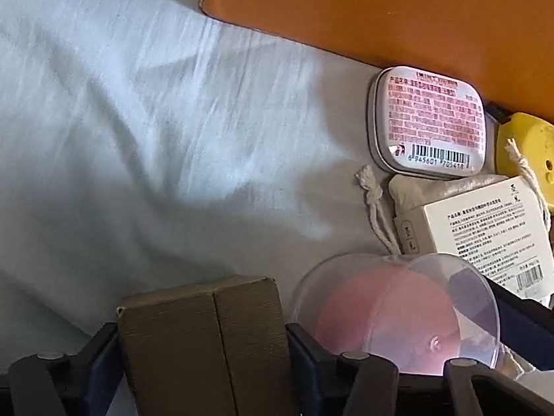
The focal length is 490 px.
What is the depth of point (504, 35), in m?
0.155
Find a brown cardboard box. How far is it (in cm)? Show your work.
Pixel: (207, 360)
Edges: (135, 397), (290, 370)
Size in pixels = √((290 - 135)² + (397 - 370)²) = 157 px
Actual size ≈ 3.9 cm
Distance = focal length · actual size / size in pixels = 490 · 3.9 / 157 = 12.2 cm
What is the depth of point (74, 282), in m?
0.158
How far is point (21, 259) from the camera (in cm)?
15.4
